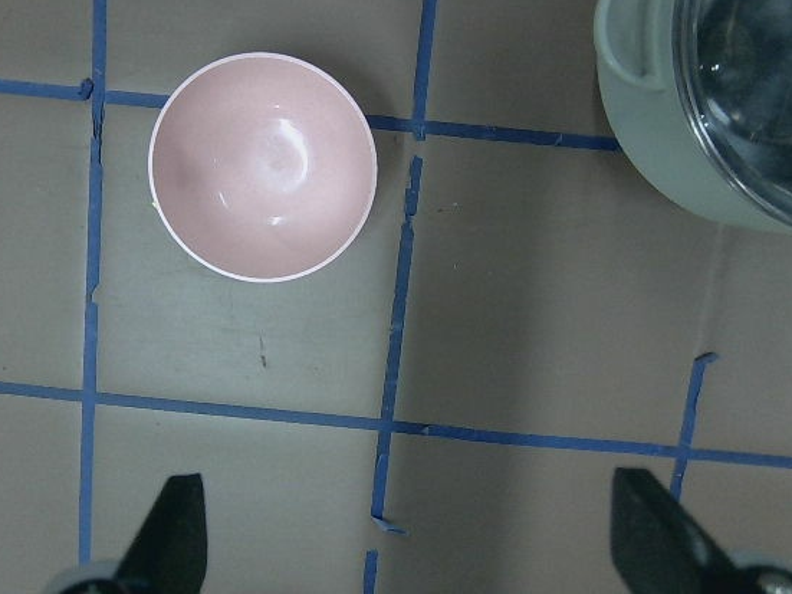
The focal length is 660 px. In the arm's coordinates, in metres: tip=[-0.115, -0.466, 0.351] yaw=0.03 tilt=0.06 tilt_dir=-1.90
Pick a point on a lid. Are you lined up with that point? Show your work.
Lid: at (742, 0)
Spot straight below the gripper: (378, 249)
Error right in the picture ≈ 0.237 m
Error up in the picture ≈ 0.170 m
Picture right, in the arm's axes = (cos(yaw), sin(yaw)) = (cos(0.03), sin(0.03)) = (1.000, 0.030)
Picture up, in the arm's axes = (-sin(yaw), cos(yaw)) = (-0.030, 1.000)
Move = error right · picture right + error up · picture up = 0.237 · (1.000, 0.030) + 0.170 · (-0.030, 1.000) = (0.232, 0.177) m
Goal = tip + move = (-0.115, -0.466) + (0.232, 0.177) = (0.117, -0.289) m
Distance to move = √(0.232² + 0.177²) = 0.292 m
Lined up (within 0.02 m)? 0.292 ≥ 0.02, so no
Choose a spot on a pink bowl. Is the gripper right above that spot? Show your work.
Pink bowl: at (263, 156)
Spot straight below the gripper: (378, 249)
Error right in the picture ≈ -0.084 m
Error up in the picture ≈ 0.073 m
Picture right, in the arm's axes = (cos(yaw), sin(yaw)) = (cos(0.03), sin(0.03)) = (1.000, 0.030)
Picture up, in the arm's axes = (-sin(yaw), cos(yaw)) = (-0.030, 1.000)
Move = error right · picture right + error up · picture up = -0.084 · (1.000, 0.030) + 0.073 · (-0.030, 1.000) = (-0.086, 0.070) m
Goal = tip + move = (-0.115, -0.466) + (-0.086, 0.070) = (-0.201, -0.396) m
Distance to move = √((-0.086)² + 0.070²) = 0.111 m
Lined up (within 0.02 m)? 0.111 ≥ 0.02, so no
